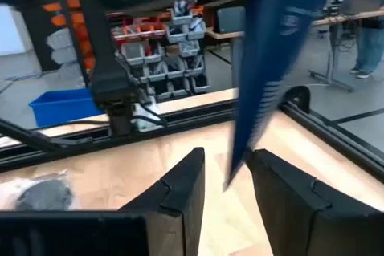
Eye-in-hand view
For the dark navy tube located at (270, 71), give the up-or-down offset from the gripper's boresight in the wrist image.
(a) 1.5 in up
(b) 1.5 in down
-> a
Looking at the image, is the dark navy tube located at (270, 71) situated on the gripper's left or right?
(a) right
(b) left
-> a
